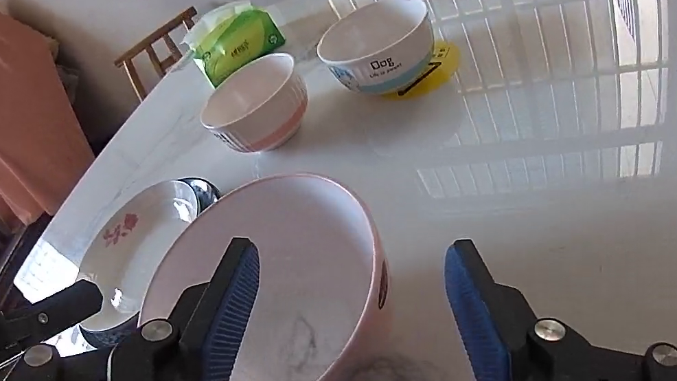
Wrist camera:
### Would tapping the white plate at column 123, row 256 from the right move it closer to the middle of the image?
no

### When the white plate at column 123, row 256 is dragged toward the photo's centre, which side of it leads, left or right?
right

